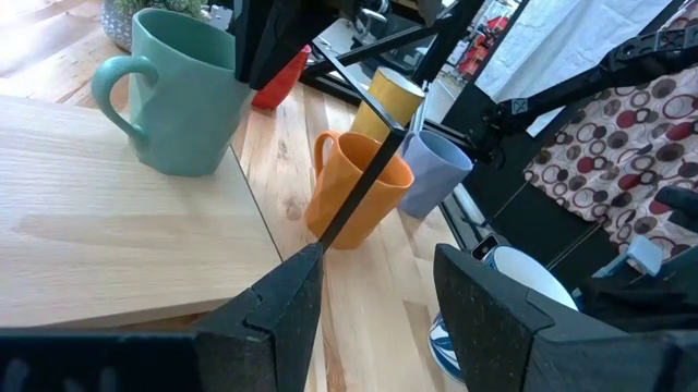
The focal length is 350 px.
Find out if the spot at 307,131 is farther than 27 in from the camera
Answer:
no
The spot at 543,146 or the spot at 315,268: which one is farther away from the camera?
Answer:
the spot at 543,146
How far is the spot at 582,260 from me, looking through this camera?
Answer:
78.6 in
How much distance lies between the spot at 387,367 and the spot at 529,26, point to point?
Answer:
128.8 in
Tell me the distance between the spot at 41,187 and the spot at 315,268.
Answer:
8.6 in
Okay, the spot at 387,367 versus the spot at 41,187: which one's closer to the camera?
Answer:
the spot at 41,187
